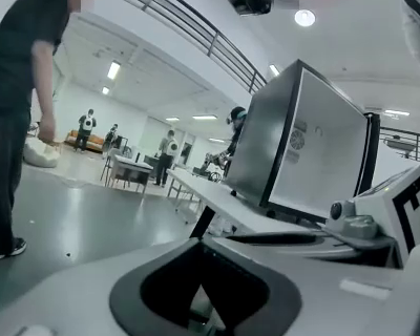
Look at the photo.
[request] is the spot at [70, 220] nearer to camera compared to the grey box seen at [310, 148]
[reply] No
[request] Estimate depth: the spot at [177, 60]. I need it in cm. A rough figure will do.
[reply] Close to 238 cm.
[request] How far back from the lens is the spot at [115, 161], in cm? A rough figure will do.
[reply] Roughly 231 cm from the viewpoint.
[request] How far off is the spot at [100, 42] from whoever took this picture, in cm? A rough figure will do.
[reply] Its depth is about 237 cm.
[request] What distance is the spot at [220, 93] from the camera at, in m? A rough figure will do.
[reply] Looks like 3.24 m.
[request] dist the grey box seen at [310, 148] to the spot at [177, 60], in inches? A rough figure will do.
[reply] 105 in
